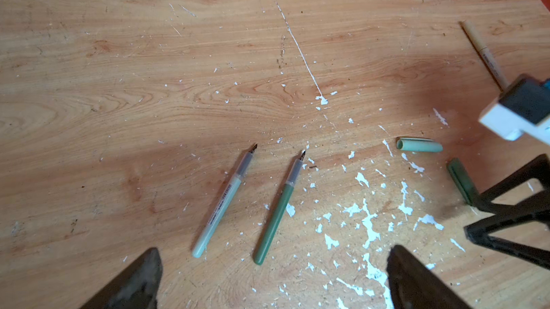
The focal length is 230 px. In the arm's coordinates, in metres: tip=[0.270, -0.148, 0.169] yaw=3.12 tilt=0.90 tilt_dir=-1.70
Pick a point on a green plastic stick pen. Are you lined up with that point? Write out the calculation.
Green plastic stick pen: at (260, 254)
Going straight down, the gripper lands at: (248, 248)
Gap right in the picture ≈ 0.012 m
Gap up in the picture ≈ -0.005 m
Picture right, in the arm's axes = (cos(yaw), sin(yaw)) = (cos(3.12), sin(3.12)) = (-1.000, 0.022)
Picture up, in the arm's axes = (-sin(yaw), cos(yaw)) = (-0.022, -1.000)
Move = gap right · picture right + gap up · picture up = 0.012 · (-1.000, 0.022) + (-0.005) · (-0.022, -1.000) = (-0.012, 0.005) m
New position = tip + move = (0.270, -0.148) + (-0.012, 0.005) = (0.258, -0.143) m
Distance to move = √((-0.012)² + 0.005²) = 0.013 m
Lined up (within 0.02 m)? 0.013 < 0.02, so yes
